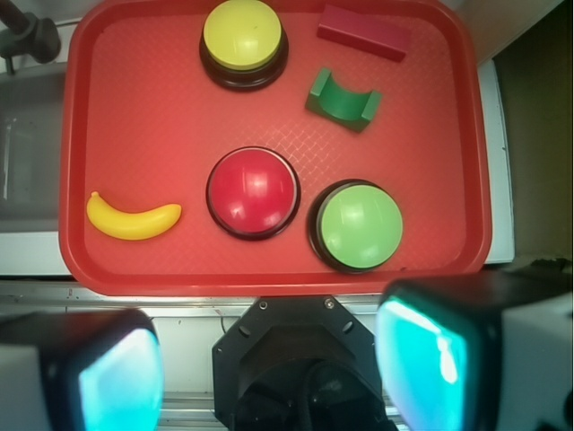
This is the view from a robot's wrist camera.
Based on this photo, what's the distance between the surface at column 92, row 80 and the surface at column 170, row 36? Answer in cm. Round it. Don't use digits.

nine centimetres

Point to a yellow button.

column 241, row 35

Point to a red tray.

column 161, row 108

